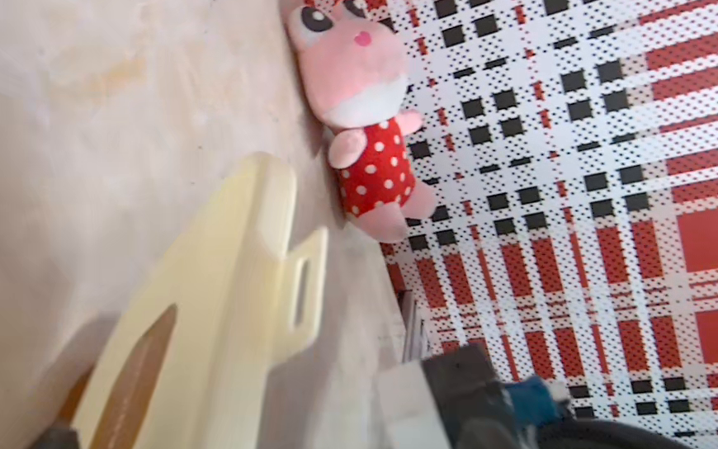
Distance from camera: which is greater, the surface at (342,48) or the surface at (486,208)?
=> The surface at (486,208) is the more distant one.
Report the point-to-point distance between the surface at (696,383) and the surface at (470,144).
=> 36.5cm or so.
please estimate depth for the surface at (470,144)
=> The depth is 64.6cm.
How far does the surface at (540,369) lie from the point of view of this shot?
=> The depth is 76.1cm.
At what distance from the camera does the surface at (9,172) appear?
=> I'd estimate 16.7cm.
